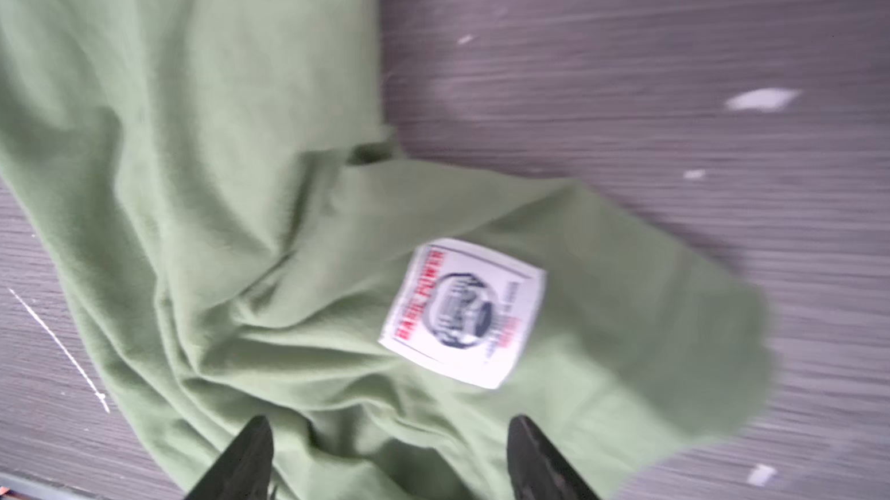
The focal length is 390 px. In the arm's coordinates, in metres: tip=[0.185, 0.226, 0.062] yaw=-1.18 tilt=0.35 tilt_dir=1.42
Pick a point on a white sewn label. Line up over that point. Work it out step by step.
White sewn label: pixel (464, 309)
Where the gripper would land: (424, 350)
Offset right in the picture: about 0.011 m
Offset up in the picture: about 0.014 m
Picture right, in the arm's axes = (cos(yaw), sin(yaw)) = (cos(-1.18), sin(-1.18)) = (0.381, -0.925)
Picture up, in the arm's axes = (-sin(yaw), cos(yaw)) = (0.925, 0.381)
Move = offset right * picture right + offset up * picture up = 0.011 * (0.381, -0.925) + 0.014 * (0.925, 0.381) = (0.017, -0.005) m
Goal = tip + move = (0.185, 0.226) + (0.017, -0.005) = (0.202, 0.221) m
Length of the move = sqrt(0.017^2 + (-0.005)^2) = 0.018 m
Lined up before moving (within 0.02 m)? 0.018 < 0.02, so yes
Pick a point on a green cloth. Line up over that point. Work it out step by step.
Green cloth: pixel (146, 18)
Where the gripper would land: (424, 350)
Offset right in the picture: about -0.079 m
Offset up in the picture: about 0.094 m
Picture right, in the arm's axes = (cos(yaw), sin(yaw)) = (cos(-1.18), sin(-1.18)) = (0.381, -0.925)
Picture up, in the arm's axes = (-sin(yaw), cos(yaw)) = (0.925, 0.381)
Move = offset right * picture right + offset up * picture up = -0.079 * (0.381, -0.925) + 0.094 * (0.925, 0.381) = (0.057, 0.109) m
Goal = tip + move = (0.185, 0.226) + (0.057, 0.109) = (0.242, 0.335) m
Length of the move = sqrt(0.057^2 + 0.109^2) = 0.123 m
Lined up before moving (within 0.02 m)? 0.123 >= 0.02, so no
